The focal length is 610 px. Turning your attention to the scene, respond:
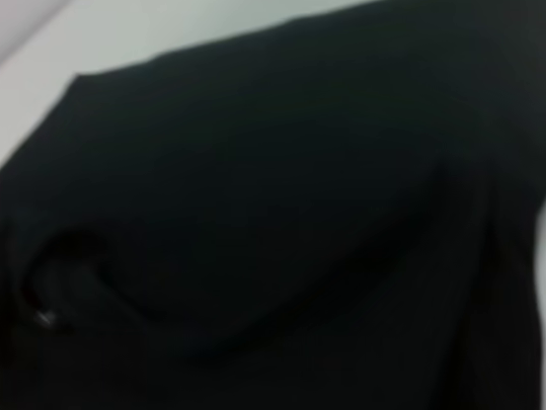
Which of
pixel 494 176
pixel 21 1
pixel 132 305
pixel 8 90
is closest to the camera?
pixel 494 176

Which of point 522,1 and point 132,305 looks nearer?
point 132,305

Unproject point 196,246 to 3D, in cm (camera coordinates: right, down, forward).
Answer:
(-4.9, 2.7, 39.5)

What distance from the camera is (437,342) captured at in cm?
26.5

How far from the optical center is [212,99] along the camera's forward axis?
1.770 ft

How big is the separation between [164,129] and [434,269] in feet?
1.03

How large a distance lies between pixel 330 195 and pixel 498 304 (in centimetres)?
13.5

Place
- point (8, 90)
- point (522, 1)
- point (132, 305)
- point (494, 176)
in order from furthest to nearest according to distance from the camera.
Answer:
point (8, 90) → point (522, 1) → point (132, 305) → point (494, 176)

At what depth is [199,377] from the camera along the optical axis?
0.31 metres

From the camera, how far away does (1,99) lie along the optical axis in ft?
2.63

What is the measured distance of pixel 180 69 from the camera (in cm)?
62.0

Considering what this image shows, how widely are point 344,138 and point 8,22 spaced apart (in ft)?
2.44

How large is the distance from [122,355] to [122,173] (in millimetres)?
198

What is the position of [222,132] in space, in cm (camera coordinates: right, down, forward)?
(-4.0, -5.8, 48.9)

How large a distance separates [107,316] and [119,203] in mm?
118

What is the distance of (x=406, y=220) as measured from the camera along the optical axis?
0.33 m

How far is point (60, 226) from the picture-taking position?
0.49m

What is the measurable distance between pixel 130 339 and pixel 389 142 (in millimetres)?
198

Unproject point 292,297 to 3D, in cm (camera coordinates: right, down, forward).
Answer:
(1.0, 4.9, 32.5)

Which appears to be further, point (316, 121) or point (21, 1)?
point (21, 1)

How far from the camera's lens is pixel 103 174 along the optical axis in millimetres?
525

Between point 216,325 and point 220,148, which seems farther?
point 220,148

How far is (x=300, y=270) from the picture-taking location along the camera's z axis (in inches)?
13.24
